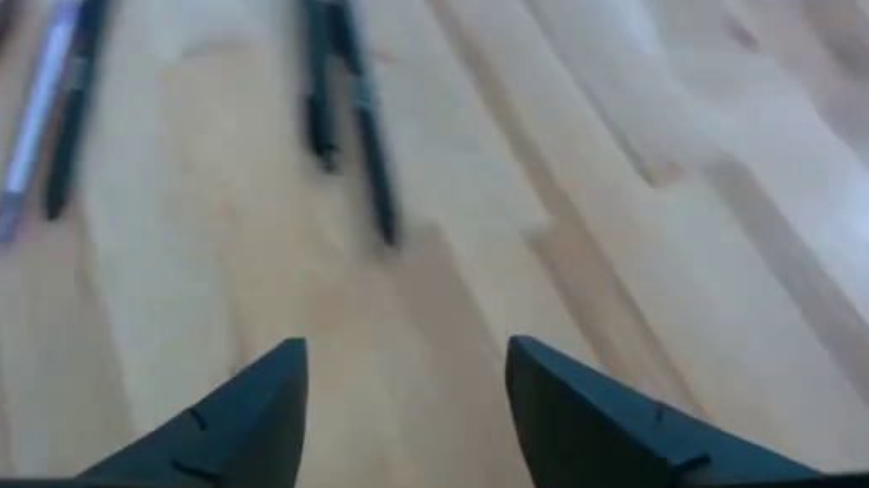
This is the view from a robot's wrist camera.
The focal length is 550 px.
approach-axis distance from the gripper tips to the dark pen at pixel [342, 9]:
19 cm
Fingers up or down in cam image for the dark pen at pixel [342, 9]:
up
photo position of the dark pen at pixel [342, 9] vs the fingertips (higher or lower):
higher
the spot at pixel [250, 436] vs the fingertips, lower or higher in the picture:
lower
